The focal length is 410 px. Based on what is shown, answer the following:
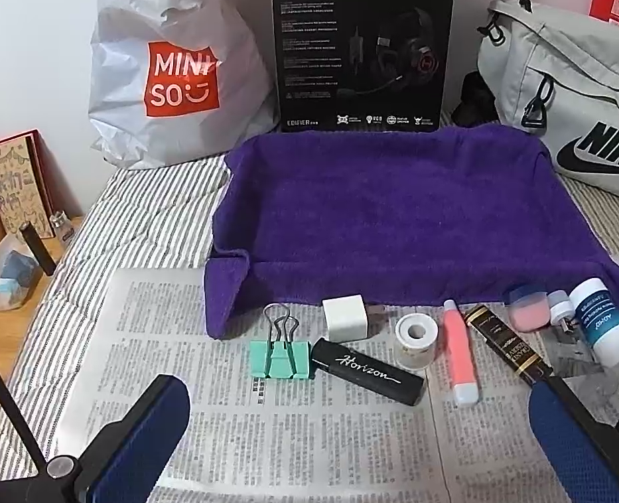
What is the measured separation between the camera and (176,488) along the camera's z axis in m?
0.216

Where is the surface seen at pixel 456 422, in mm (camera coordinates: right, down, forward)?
(94, 112, 237)

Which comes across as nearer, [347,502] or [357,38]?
[347,502]

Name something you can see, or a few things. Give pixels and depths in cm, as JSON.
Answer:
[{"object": "blue-white bottle", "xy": [604, 323], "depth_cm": 24.2}, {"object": "black headset box", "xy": [364, 44], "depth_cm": 43.7}, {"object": "newspaper", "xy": [301, 466], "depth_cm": 22.5}, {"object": "white charger cube", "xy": [345, 318], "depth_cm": 28.0}, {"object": "green binder clip", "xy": [279, 356], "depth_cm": 27.3}, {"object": "pink tube", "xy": [460, 354], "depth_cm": 26.3}]

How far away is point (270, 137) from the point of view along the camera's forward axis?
44.9cm

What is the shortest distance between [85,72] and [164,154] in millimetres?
286

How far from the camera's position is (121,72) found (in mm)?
408

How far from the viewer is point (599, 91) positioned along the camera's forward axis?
35.1 centimetres

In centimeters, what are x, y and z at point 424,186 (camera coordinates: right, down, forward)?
(12.1, -7.0, 41.7)

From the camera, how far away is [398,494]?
205 millimetres

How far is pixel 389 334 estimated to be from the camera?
0.971 feet

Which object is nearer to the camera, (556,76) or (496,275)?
(496,275)

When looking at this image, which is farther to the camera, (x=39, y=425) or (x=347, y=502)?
(x=39, y=425)

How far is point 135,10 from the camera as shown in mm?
320

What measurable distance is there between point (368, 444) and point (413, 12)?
0.440 meters

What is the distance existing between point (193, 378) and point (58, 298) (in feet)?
0.614

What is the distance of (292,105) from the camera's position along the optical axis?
49.9cm

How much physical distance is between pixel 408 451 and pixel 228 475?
114mm
